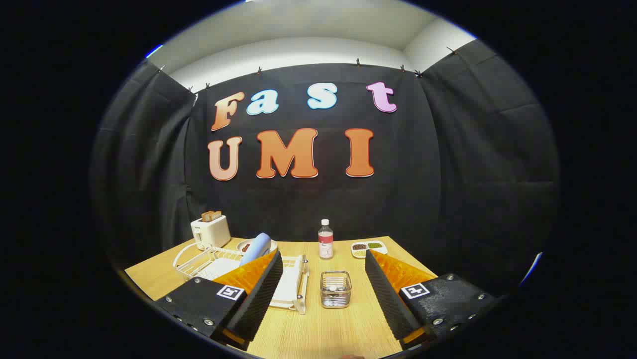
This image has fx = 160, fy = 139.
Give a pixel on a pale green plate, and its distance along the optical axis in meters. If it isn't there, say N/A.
N/A

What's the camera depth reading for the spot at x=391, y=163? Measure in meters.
0.850 m

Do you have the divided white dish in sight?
Yes

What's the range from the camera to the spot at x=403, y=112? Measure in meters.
0.823 m

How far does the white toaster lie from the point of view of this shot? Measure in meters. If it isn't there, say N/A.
0.574 m

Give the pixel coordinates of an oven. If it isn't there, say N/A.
N/A

